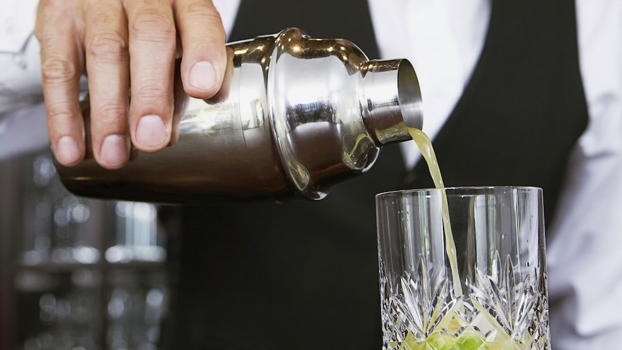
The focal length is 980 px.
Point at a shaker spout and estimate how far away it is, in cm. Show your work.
Position in the image: (391, 100)
Endpoints: (389, 59), (393, 142)
Size in pixels = √((393 - 389)² + (142 - 59)²) = 83 px
Real size ≈ 4.2 cm
Depth = focal length · real size / size in pixels = 980 · 4.2 / 83 = 49.6 cm
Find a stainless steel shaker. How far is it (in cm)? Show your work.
Position in the image: (270, 127)
Endpoints: (73, 192), (414, 77)
Size in pixels = √((414 - 73)² + (192 - 77)²) = 360 px
Real size ≈ 18.8 cm
Depth = focal length · real size / size in pixels = 980 · 18.8 / 360 = 51.2 cm
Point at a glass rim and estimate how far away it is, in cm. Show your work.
Position in the image: (455, 190)
Endpoints: (375, 195), (541, 188)
Size in pixels = √((541 - 375)² + (195 - 188)²) = 166 px
Real size ≈ 7.7 cm
Depth = focal length · real size / size in pixels = 980 · 7.7 / 166 = 45.5 cm
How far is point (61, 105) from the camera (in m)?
0.551
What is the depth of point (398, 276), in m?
0.469
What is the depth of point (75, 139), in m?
0.549
